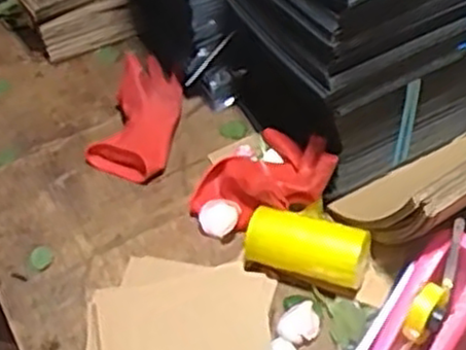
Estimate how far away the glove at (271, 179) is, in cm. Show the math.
Endpoints: (189, 211), (336, 155)
Physical size: about 17.5 cm
Apparent size = sqrt((336 - 189)^2 + (211 - 155)^2) = 157 px
Focal length: about 740 px
Distance from the camera = focal length * physical size / apparent size = 740 * 17.5 / 157 = 82.5 cm
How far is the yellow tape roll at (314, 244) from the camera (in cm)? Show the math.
Endpoints: (246, 230), (367, 266)
Physical size: about 13.1 cm
Apparent size = sqrt((367 - 246)^2 + (266 - 230)^2) = 126 px
Distance from the camera = focal length * physical size / apparent size = 740 * 13.1 / 126 = 76.9 cm
